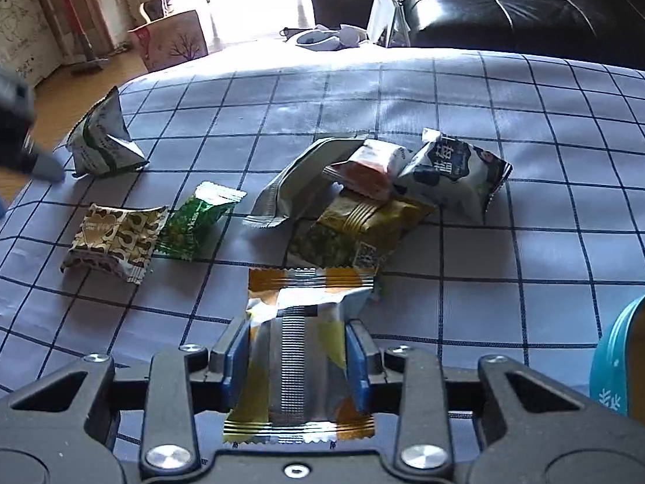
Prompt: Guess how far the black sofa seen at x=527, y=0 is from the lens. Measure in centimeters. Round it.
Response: 100

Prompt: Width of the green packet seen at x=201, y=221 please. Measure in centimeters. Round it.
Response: 2

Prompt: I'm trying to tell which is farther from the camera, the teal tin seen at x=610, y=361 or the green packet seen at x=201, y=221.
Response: green packet

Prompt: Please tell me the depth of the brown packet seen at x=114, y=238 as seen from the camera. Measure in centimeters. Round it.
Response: 23

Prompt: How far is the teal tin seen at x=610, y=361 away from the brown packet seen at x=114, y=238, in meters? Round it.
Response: 0.25

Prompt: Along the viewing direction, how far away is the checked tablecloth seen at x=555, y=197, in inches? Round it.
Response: 9

